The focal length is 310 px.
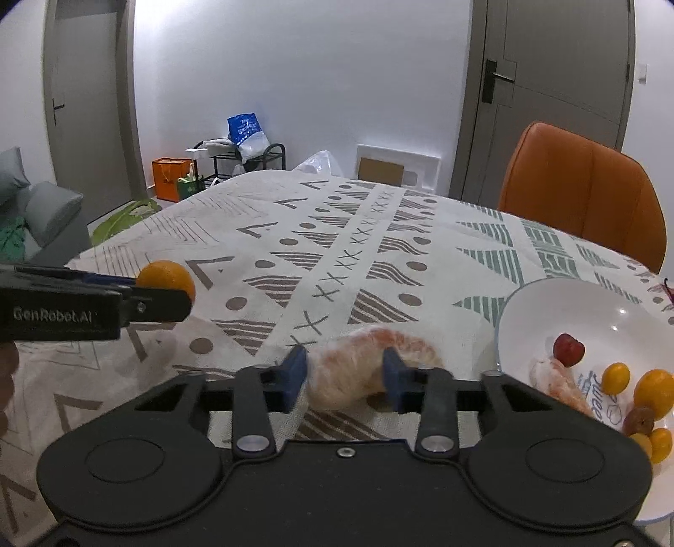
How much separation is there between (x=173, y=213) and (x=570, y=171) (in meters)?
0.750

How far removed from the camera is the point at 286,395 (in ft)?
0.294

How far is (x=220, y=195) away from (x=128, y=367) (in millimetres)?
310

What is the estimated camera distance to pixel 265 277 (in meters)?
0.249

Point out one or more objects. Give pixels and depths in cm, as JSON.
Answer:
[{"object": "red cherry", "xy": [569, 350], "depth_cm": 17.2}, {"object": "bench", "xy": [295, 253], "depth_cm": 28.4}, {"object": "peeled citrus segment", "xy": [358, 370], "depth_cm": 13.0}, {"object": "white bowl", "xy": [531, 303], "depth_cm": 19.9}]

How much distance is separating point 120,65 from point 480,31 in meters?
2.496

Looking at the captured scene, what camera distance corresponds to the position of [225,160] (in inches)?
72.05

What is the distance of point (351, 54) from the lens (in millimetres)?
1359

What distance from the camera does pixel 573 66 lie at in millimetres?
947

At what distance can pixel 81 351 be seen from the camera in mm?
167

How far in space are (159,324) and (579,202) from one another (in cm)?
77.7

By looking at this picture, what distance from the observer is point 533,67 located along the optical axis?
104.7cm

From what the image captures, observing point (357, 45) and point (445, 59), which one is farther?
point (357, 45)

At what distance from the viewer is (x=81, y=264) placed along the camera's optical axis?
254 millimetres

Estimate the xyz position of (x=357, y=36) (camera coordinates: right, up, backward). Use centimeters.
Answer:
(5.9, 126.6, -129.0)

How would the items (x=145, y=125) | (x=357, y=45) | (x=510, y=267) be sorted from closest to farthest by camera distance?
(x=510, y=267), (x=357, y=45), (x=145, y=125)

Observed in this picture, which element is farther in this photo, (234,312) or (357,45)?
(357,45)

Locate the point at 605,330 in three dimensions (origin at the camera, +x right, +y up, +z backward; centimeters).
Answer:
(21.6, -4.4, -19.2)
